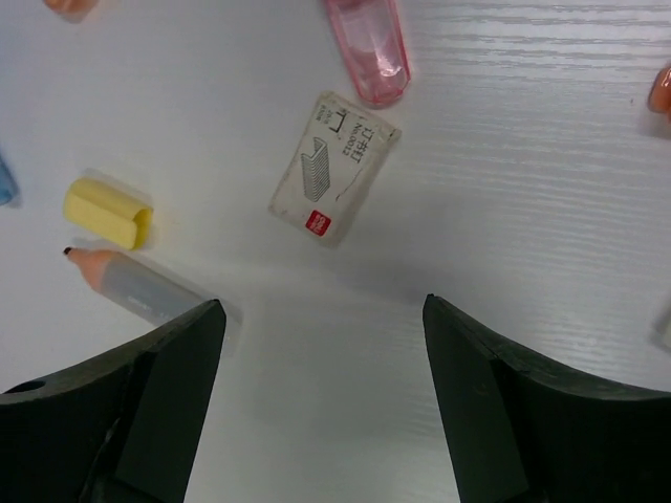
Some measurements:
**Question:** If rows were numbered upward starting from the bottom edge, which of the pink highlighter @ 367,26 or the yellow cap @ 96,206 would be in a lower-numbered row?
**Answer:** The yellow cap.

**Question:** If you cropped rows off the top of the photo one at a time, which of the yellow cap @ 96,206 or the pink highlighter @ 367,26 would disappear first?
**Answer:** The pink highlighter.

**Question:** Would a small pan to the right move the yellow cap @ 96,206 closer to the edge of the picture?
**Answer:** Yes.

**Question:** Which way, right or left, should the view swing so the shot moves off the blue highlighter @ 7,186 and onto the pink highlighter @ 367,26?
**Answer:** Right.

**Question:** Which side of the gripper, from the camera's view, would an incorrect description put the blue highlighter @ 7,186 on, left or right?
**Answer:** Right.

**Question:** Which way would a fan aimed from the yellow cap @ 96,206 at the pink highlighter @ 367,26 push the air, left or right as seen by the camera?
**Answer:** Right.

